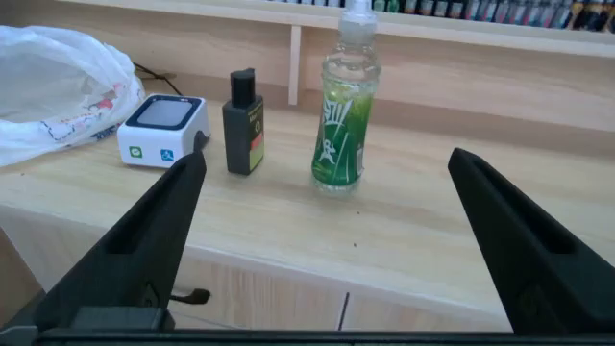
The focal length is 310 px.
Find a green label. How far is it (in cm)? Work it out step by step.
Position in the image: (343, 110)
Opposite edges: (318, 131), (364, 138)
Span in pixels = sqrt((364 - 318)^2 + (138 - 131)^2) = 47 px
Real span: about 5.8 cm
Distance from the camera = focal length * real span / span in pixels = 310 * 5.8 / 47 = 38.3 cm
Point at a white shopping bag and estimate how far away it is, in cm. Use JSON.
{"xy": [58, 86], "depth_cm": 63.4}
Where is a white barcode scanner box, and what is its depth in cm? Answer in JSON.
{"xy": [164, 130], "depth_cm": 43.3}
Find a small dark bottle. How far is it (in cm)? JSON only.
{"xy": [243, 125], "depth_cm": 40.9}
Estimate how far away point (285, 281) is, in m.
0.338
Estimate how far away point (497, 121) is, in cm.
65.7
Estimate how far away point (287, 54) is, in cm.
71.1
